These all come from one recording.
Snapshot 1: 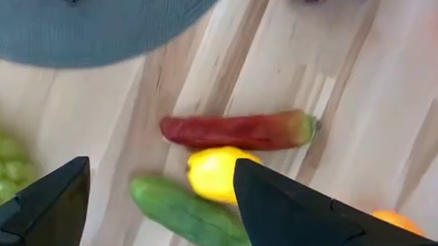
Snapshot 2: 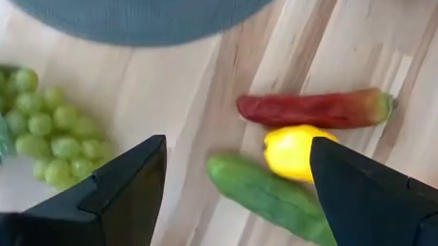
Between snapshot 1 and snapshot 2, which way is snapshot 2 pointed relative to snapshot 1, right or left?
left

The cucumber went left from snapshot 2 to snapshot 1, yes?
yes

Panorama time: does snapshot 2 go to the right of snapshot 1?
no

